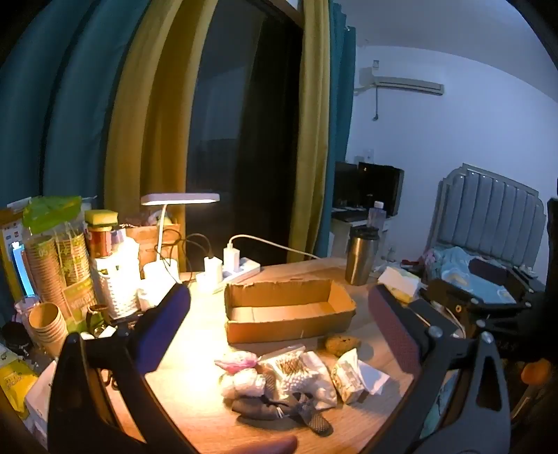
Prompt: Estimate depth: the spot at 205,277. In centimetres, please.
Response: Around 53.5 cm.

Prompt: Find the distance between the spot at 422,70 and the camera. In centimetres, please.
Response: Around 138.7 cm.

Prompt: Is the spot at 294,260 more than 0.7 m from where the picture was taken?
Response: Yes.

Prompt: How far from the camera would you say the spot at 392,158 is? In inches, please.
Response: Around 75.4 in.

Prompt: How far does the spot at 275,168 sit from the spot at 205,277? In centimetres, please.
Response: Around 95.3 cm.

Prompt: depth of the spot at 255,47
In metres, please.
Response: Around 1.021 m.

